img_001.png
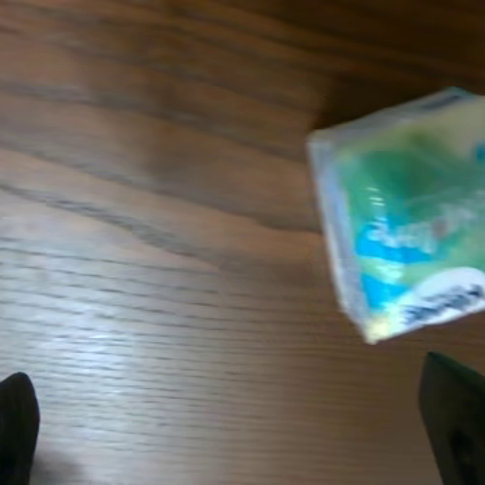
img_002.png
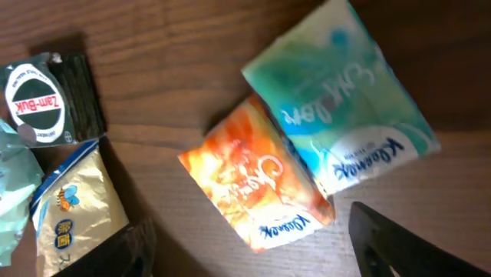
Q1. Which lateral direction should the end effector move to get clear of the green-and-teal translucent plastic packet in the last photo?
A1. right

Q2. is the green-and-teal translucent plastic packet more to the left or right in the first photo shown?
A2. right

